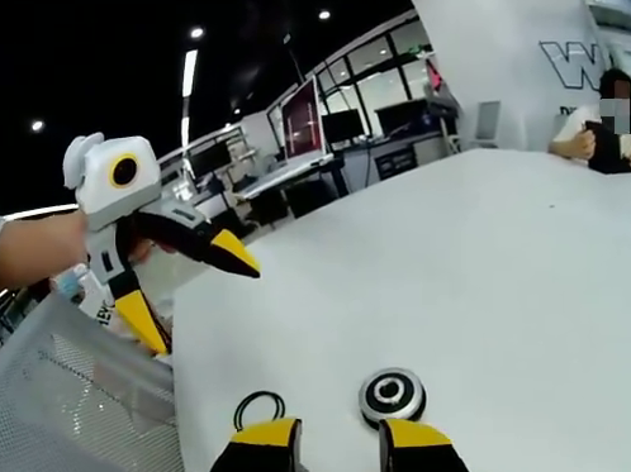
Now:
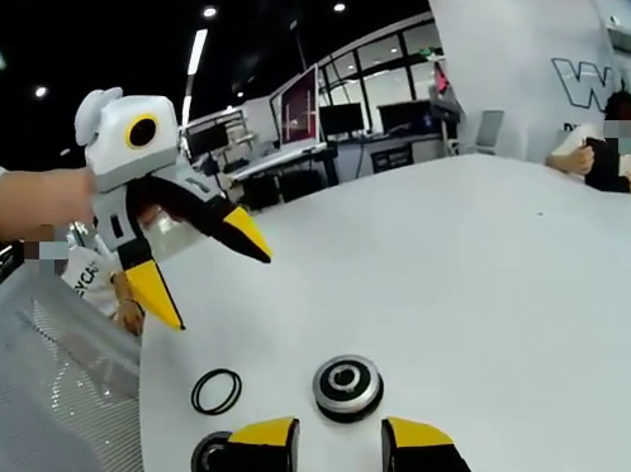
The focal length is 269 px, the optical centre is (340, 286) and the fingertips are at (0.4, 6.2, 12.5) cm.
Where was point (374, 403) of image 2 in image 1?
[418, 413]
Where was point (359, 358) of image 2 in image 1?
[401, 370]
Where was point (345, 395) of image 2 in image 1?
[390, 407]
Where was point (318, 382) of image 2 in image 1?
[364, 396]
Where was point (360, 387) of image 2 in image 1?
[405, 399]
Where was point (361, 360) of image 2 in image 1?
[403, 371]
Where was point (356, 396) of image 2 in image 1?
[401, 408]
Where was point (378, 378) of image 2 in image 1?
[421, 389]
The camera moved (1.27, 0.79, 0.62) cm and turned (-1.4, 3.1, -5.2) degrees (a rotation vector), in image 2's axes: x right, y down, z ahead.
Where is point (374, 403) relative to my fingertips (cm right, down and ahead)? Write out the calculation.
Match in image 1: (418, 413)
Lens distortion: too large to triangulate
Estimated depth ≈ 14.5 cm
Right of the camera ≈ 2.0 cm
Down from the camera ≈ 6.8 cm
From the fingertips = (right, down, depth) - fingertips = (2.0, 6.8, 14.5) - (0.4, 6.2, 12.5) = (1.6, 0.6, 2.0) cm
Between the fingers? no
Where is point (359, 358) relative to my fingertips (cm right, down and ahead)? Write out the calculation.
Match in image 1: (401, 370)
Lens distortion: too large to triangulate
Estimated depth ≈ 16.6 cm
Right of the camera ≈ 1.2 cm
Down from the camera ≈ 4.6 cm
From the fingertips = (right, down, depth) - fingertips = (1.2, 4.6, 16.6) - (0.4, 6.2, 12.5) = (0.8, -1.6, 4.1) cm
Between the fingers? no
